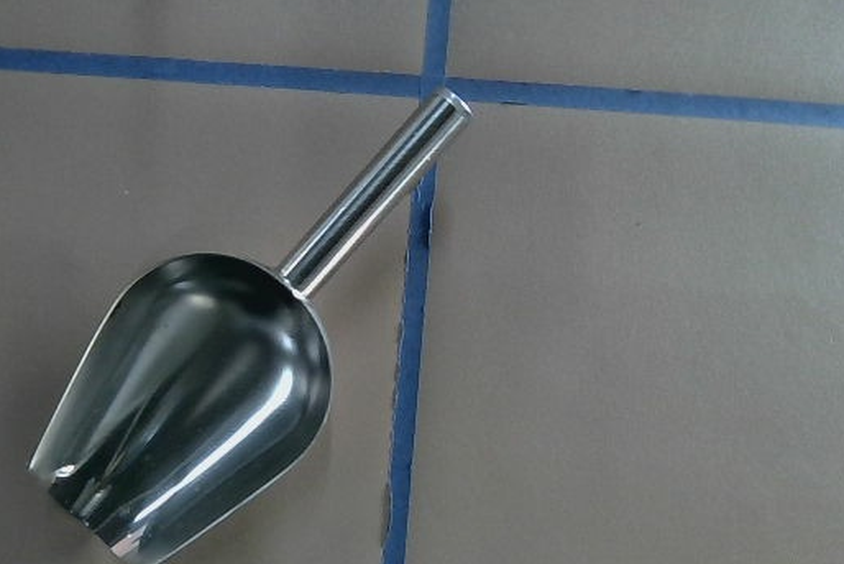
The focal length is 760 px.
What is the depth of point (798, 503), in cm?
33.6
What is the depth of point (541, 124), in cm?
33.7
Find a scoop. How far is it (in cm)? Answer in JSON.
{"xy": [197, 395], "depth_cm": 31.6}
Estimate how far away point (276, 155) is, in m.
0.34
